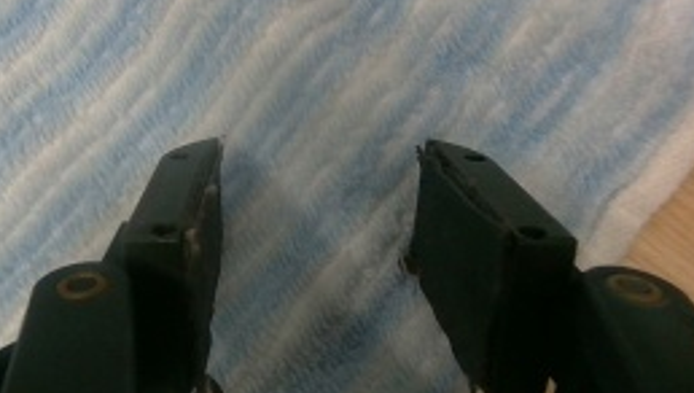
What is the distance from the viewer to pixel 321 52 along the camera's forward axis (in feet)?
0.392

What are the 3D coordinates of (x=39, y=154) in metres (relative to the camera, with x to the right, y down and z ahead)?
(-0.061, -0.008, 0.109)

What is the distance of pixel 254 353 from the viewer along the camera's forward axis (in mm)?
107

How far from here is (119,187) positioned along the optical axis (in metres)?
0.107

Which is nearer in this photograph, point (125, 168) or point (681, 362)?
point (681, 362)

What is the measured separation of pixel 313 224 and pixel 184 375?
4.6 cm

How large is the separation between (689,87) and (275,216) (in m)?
0.089

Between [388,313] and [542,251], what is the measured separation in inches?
1.60

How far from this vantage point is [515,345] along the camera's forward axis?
0.077 m

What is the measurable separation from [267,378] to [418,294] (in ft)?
0.104

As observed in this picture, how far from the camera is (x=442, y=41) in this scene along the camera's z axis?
12.4 cm

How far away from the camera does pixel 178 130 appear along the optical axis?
0.374 ft

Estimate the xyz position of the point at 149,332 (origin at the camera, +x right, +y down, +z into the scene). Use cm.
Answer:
(-2.4, 1.7, 7.1)

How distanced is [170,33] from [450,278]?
0.244 ft

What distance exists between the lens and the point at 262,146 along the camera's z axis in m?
0.115

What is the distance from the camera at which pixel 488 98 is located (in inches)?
4.83

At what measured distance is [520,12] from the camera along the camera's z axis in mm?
128

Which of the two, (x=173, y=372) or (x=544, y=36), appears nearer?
(x=173, y=372)

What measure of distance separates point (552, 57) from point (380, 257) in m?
0.057

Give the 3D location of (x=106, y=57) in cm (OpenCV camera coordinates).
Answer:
(-5.0, -2.9, 11.4)
